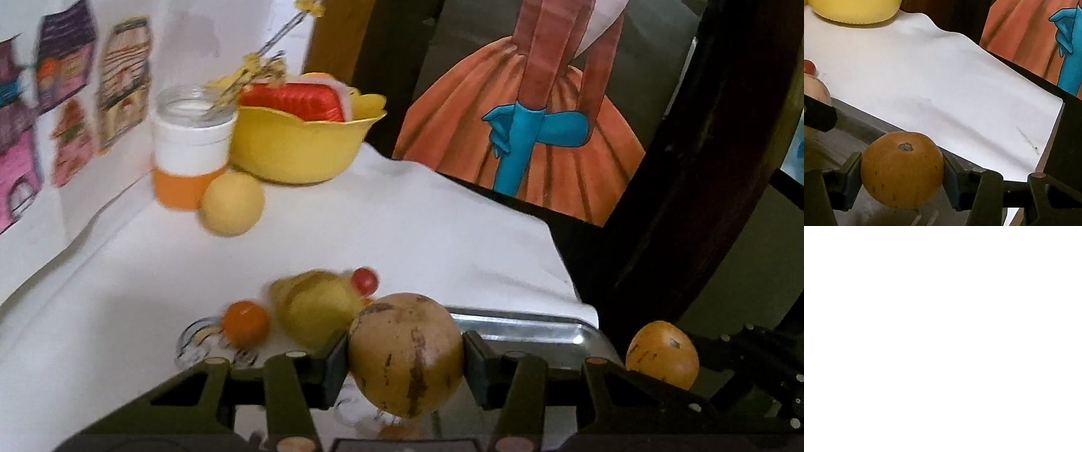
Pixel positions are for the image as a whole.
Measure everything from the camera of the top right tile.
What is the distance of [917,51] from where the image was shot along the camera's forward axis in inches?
15.83

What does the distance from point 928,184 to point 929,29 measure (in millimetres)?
422

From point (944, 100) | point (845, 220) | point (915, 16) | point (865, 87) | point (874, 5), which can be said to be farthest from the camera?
point (915, 16)

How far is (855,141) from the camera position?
217 mm

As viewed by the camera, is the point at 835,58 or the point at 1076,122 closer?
the point at 835,58

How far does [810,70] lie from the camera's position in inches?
10.37

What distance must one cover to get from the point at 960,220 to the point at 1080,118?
62.7cm

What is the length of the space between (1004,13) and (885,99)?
50.7cm

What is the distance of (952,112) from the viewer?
0.302 metres

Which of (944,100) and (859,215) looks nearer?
(859,215)

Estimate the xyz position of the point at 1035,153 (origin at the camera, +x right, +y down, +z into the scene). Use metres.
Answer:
(0.102, 0.045, 0.283)

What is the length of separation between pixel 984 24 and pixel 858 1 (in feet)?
1.381

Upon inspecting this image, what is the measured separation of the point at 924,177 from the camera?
11.9cm

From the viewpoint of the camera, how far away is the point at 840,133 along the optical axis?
0.720 feet

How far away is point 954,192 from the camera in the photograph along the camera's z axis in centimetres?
10.8

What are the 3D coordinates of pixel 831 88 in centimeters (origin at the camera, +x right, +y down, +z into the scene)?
(-12.0, -2.6, 27.4)

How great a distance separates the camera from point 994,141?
28.2 cm

